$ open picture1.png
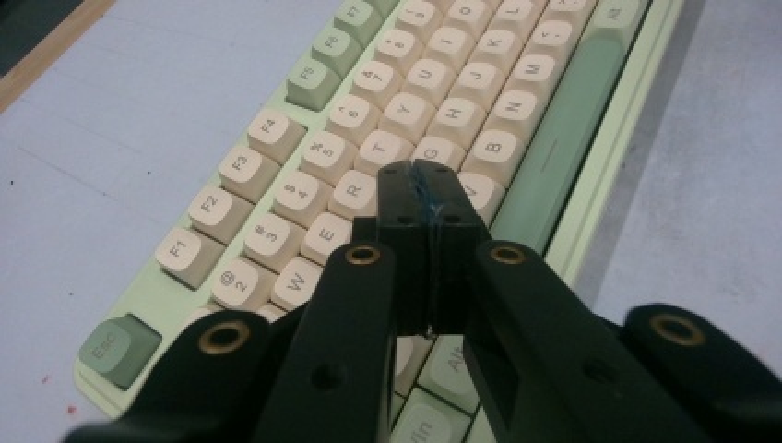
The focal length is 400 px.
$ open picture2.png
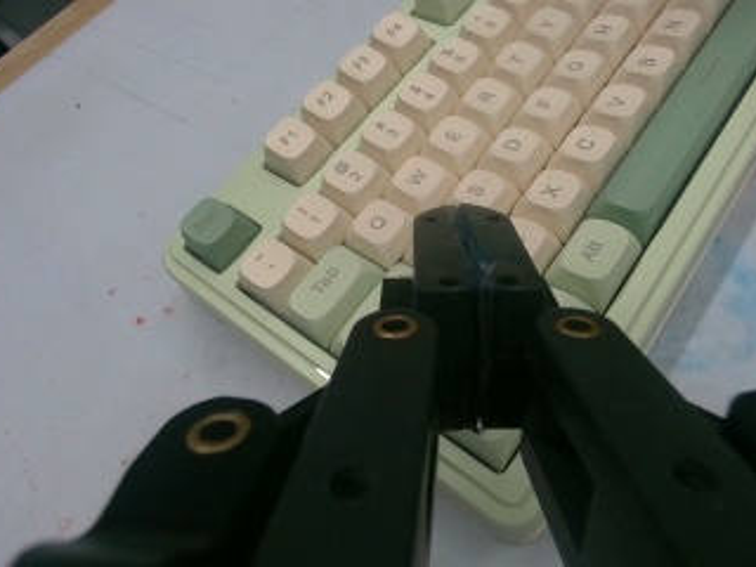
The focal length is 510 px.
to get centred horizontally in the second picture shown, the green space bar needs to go left.
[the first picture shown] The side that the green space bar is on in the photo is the right.
